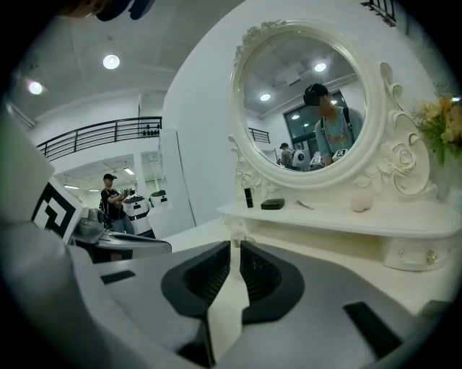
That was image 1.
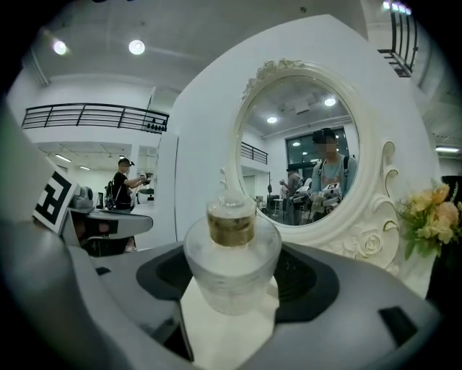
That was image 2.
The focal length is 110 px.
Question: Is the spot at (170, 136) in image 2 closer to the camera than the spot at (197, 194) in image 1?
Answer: No

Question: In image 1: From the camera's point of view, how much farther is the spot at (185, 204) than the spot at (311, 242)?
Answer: About 4.1 ft

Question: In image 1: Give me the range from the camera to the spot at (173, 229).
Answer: About 4.5 ft

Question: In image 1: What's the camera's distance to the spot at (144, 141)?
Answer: About 8.7 ft

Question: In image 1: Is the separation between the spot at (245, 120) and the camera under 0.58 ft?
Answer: No

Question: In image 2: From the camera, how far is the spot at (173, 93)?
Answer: About 11.3 ft

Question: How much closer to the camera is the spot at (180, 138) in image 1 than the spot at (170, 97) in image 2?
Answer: 6.9 ft

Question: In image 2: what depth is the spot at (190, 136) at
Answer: About 3.4 ft

